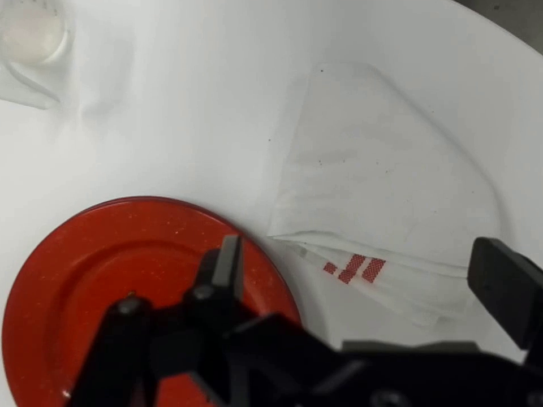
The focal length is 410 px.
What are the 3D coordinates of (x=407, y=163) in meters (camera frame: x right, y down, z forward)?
(0.114, -0.033, 0.346)

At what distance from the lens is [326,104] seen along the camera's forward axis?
0.349 metres

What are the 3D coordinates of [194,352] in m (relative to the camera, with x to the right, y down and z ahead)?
(-0.021, 0.041, 0.113)

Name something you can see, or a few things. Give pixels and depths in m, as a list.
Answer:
- cloth (389, 164): 0.348 m

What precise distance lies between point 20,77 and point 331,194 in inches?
10.23

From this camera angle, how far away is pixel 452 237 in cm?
34.8

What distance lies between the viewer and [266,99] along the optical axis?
13.99 inches

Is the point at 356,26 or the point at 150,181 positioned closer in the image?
the point at 356,26

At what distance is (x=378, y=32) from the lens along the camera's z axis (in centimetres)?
34.0

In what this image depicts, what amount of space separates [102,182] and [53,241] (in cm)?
6.5

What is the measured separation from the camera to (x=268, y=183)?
36.2cm

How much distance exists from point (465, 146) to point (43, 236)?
1.260 ft

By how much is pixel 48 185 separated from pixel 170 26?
0.182 metres

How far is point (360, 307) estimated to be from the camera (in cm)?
36.5

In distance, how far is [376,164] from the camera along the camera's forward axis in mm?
349

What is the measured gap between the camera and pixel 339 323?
369mm
